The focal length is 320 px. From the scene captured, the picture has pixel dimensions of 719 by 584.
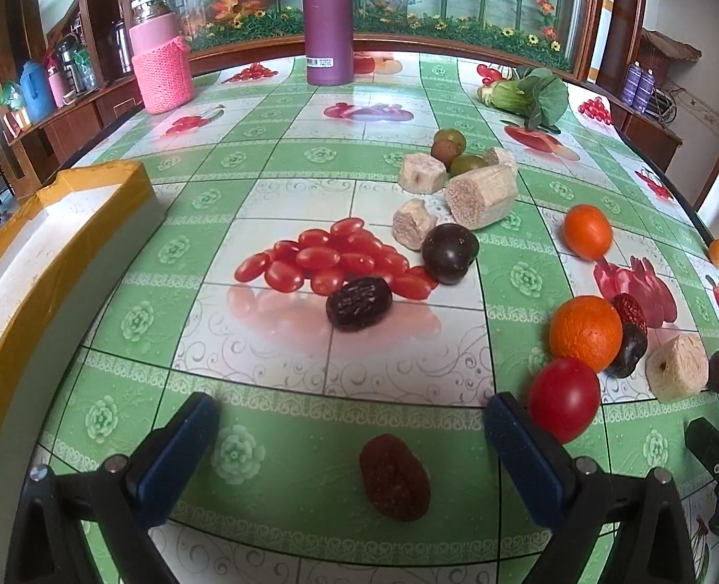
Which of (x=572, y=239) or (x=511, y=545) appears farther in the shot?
(x=572, y=239)

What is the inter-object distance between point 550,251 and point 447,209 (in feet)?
0.223

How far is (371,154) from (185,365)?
0.187 metres

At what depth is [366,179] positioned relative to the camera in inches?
7.89

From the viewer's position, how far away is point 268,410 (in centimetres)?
10.9

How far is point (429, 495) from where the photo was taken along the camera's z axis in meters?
0.083

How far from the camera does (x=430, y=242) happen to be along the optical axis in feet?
0.459

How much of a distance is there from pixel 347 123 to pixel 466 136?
0.108 meters

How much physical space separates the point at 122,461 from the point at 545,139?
0.411 metres

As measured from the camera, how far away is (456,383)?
11.8 centimetres

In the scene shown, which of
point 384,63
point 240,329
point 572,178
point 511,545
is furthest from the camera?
point 384,63

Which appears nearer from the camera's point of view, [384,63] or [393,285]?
[393,285]

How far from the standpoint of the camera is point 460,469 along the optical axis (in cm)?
9.7

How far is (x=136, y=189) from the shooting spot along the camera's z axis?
14.2cm

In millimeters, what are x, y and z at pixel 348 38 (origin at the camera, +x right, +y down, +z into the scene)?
(-11, -320, 310)

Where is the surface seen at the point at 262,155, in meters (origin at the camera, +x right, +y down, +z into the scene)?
(-0.073, -0.105, 0.222)

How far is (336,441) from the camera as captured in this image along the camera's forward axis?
0.339ft

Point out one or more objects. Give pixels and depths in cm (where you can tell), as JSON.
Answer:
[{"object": "dark date", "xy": [359, 304], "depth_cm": 12.3}, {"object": "tablecloth", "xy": [261, 351], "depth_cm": 12.4}, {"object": "yellow-taped foam box", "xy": [15, 278]}, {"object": "red date", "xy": [395, 477], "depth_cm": 8.5}, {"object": "tomato", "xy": [564, 399], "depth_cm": 8.8}, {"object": "dark plum", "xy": [627, 351]}]
